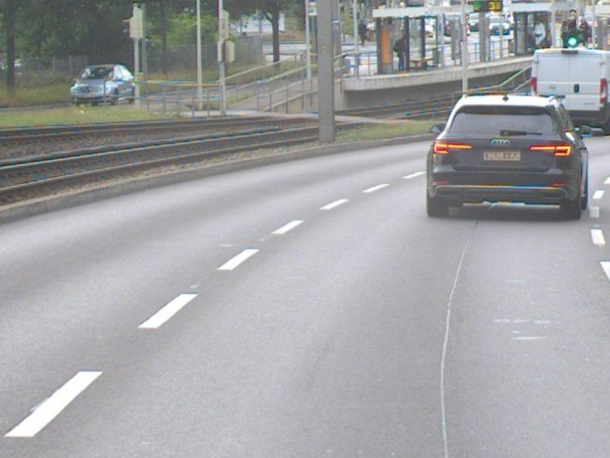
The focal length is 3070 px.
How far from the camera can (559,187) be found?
33883 mm

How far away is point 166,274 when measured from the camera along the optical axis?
2395 cm

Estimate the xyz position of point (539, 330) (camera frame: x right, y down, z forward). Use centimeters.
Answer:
(145, 63, 1907)

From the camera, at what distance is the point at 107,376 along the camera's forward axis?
1609 cm

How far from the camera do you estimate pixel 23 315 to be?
19.9 metres

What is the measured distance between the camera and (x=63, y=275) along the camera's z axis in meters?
23.7

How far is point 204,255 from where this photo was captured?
1048 inches

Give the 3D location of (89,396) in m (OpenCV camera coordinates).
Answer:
(-1.05, 0.81, 15.03)

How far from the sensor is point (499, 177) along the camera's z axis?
3390cm

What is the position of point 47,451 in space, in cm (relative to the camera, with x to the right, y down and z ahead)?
(-107, 92, 1289)

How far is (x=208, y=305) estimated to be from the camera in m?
21.2

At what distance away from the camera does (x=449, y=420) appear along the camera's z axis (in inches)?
561
